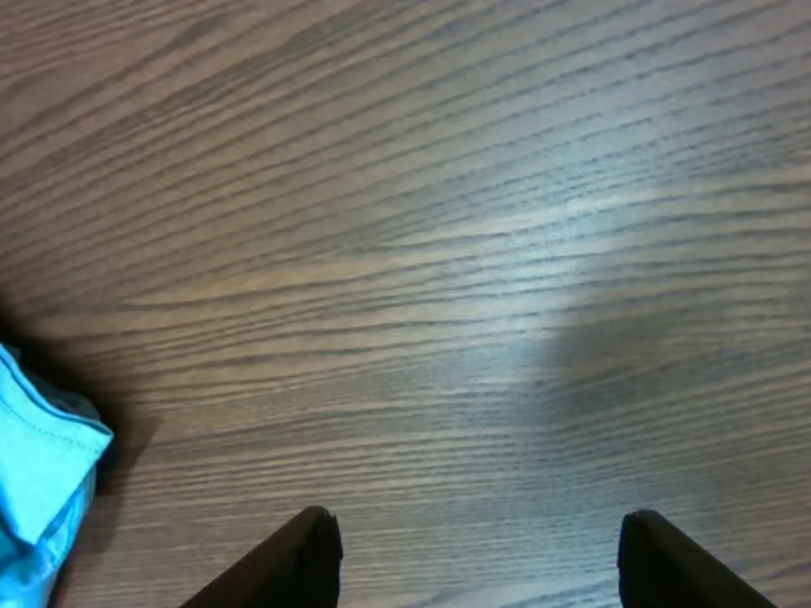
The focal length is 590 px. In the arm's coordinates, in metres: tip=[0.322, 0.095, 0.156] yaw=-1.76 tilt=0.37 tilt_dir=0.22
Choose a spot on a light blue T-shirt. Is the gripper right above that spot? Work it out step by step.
Light blue T-shirt: at (0, 452)
Where the gripper would land: (537, 370)
Offset right in the image: about -0.254 m
Offset up in the image: about -0.044 m
Image right, in the arm's axes = (cos(yaw), sin(yaw)) = (cos(-1.76), sin(-1.76)) = (-0.188, -0.982)
Image up, in the arm's axes = (-sin(yaw), cos(yaw)) = (0.982, -0.188)
Move = offset right * image right + offset up * image up = -0.254 * (-0.188, -0.982) + (-0.044) * (0.982, -0.188) = (0.005, 0.258) m
New position = tip + move = (0.322, 0.095) + (0.005, 0.258) = (0.327, 0.353) m
Distance to move = sqrt(0.005^2 + 0.258^2) = 0.258 m
Lined up (within 0.02 m)? 0.258 >= 0.02, so no
